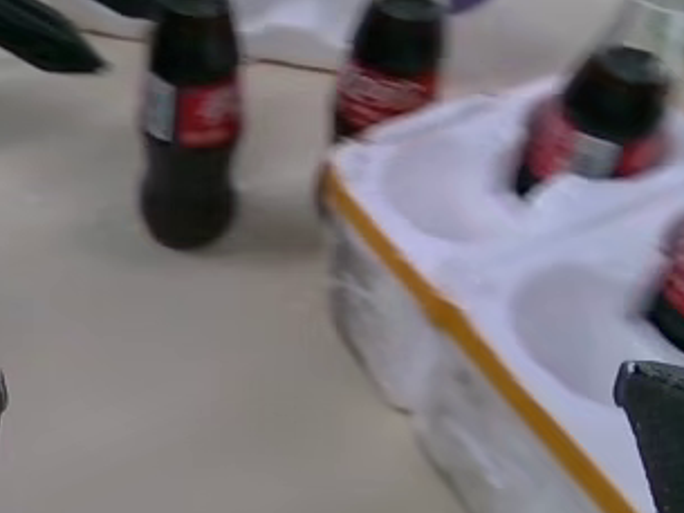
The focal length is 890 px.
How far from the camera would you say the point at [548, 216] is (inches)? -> Close to 15.9in.
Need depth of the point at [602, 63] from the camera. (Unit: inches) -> Around 16.2in.
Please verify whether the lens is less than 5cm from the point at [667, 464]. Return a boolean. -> False
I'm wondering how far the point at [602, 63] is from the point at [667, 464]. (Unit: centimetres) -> roughly 33.8cm
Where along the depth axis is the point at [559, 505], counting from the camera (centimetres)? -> Its depth is about 33.5cm.
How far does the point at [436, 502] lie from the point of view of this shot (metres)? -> Roughly 0.394m.
